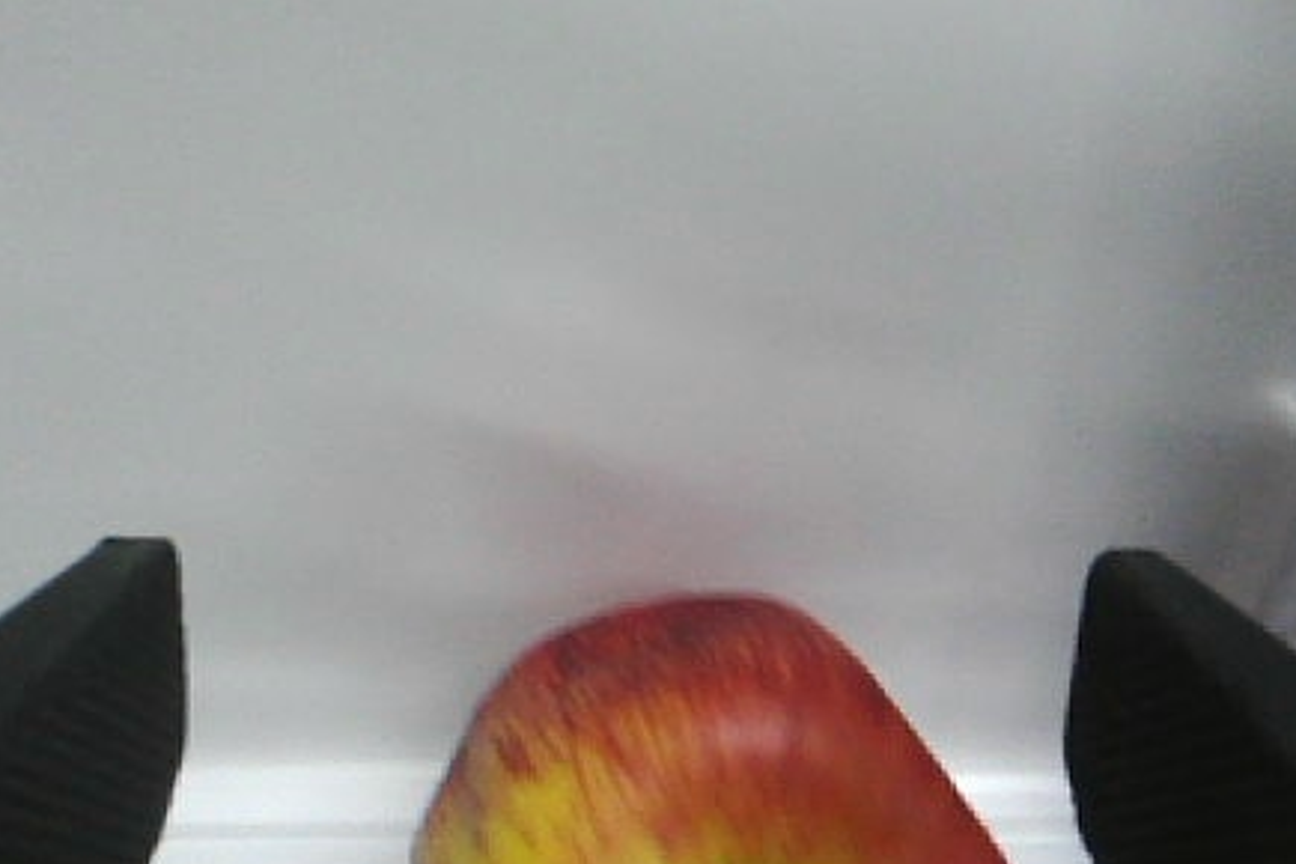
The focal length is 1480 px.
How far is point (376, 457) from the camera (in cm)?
21.3
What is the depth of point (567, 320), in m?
0.201
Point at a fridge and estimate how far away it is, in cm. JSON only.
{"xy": [487, 129], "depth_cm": 19.3}
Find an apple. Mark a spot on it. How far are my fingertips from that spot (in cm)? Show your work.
Where the fingertips would meet: pixel (653, 654), depth ≈ 12.0 cm
Apple: pixel (692, 838), depth ≈ 16.9 cm
Forward = object depth - fingertip depth = 16.9 - 12.0 = 4.9 cm
Right of the fingertips ≈ 0.4 cm
Down from the fingertips ≈ 3.3 cm
Straight-line distance = √(forward² + right² + down²) = √(4.9² + 0.4² + 3.3²) = 5.9 cm
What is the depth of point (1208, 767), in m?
0.099
